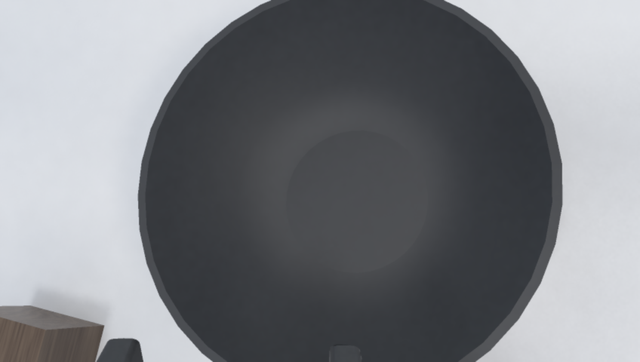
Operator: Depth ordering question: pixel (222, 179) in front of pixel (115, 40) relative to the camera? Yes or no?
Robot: Yes
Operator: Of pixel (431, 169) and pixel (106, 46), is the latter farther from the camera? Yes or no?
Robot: Yes
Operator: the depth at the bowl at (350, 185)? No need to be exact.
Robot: 24 cm
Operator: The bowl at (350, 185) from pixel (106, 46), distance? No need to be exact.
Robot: 14 cm
